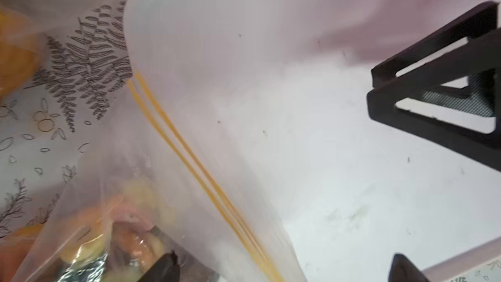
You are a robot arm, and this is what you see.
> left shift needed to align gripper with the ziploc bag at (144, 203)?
yep
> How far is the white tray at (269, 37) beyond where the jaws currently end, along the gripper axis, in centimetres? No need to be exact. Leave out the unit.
15
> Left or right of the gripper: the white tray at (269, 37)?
left
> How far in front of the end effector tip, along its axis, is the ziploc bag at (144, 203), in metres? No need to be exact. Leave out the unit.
0.08
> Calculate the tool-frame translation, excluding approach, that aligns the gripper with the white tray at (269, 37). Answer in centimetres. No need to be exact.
1 left and 4 up
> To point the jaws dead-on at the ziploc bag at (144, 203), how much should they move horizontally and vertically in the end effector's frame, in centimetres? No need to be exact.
10 left and 5 down
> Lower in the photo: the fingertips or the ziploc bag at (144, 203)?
the fingertips
